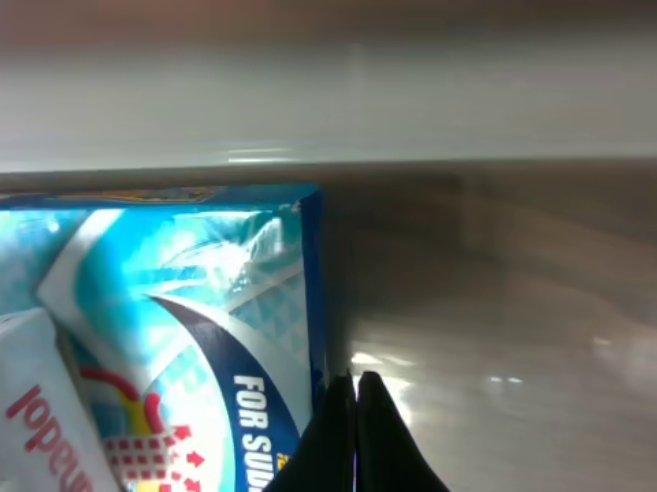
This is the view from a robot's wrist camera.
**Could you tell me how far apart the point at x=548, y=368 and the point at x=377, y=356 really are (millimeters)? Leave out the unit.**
46

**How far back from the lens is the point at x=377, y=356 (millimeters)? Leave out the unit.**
121

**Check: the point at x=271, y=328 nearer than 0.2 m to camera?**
Yep

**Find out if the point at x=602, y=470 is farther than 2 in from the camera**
Yep

